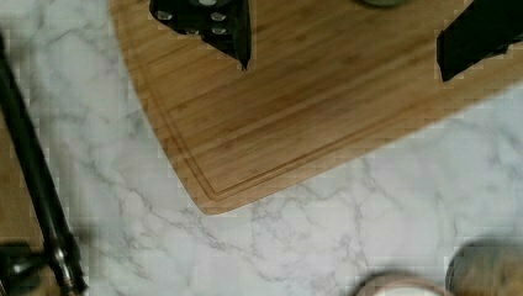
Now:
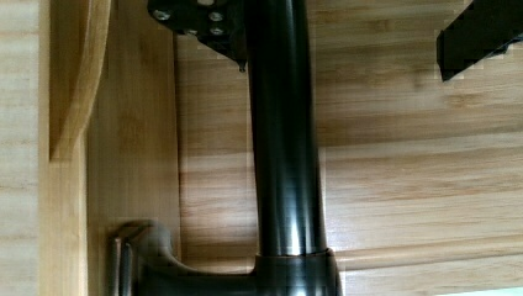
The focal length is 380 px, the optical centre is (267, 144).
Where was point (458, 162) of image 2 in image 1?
[361, 89]
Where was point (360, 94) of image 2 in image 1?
[306, 73]
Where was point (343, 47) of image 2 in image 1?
[291, 54]
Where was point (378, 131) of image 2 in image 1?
[320, 87]
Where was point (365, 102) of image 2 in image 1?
[310, 76]
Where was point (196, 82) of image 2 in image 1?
[229, 93]
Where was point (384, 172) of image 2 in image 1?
[328, 105]
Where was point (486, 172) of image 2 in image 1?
[375, 89]
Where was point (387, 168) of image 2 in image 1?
[329, 103]
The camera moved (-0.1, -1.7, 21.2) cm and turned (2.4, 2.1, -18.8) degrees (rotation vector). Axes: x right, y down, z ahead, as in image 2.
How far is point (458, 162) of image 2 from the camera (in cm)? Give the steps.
Match in image 1: (361, 89)
Lens distortion: small
Without the rotation = (361, 89) rotated by (-2.4, -2.1, 18.8) degrees = (356, 136)
Parallax in x = 356 − 458 = -102 px
Pixels from centre = 356 − 267 = 89 px
Depth = (focal length × move right − pixels from centre × move ahead) / parallax = (380 × (-0.1) − 89 × 21.2) / (-102) = (-38 − 1886.8) / (-102) = -1924.8 / (-102) = 18.9 cm
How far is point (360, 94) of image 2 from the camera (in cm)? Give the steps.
Match in image 1: (306, 73)
Lens distortion: small
Without the rotation = (306, 73) rotated by (-2.4, -2.1, 18.8) degrees = (310, 103)
Parallax in x = 310 − 360 = -50 px
Pixels from centre = 310 − 267 = 43 px
Depth = (focal length × move right − pixels from centre × move ahead) / parallax = (380 × (-0.1) − 43 × 21.2) / (-50) = (-38 − 911.6) / (-50) = -949.6 / (-50) = 19.0 cm
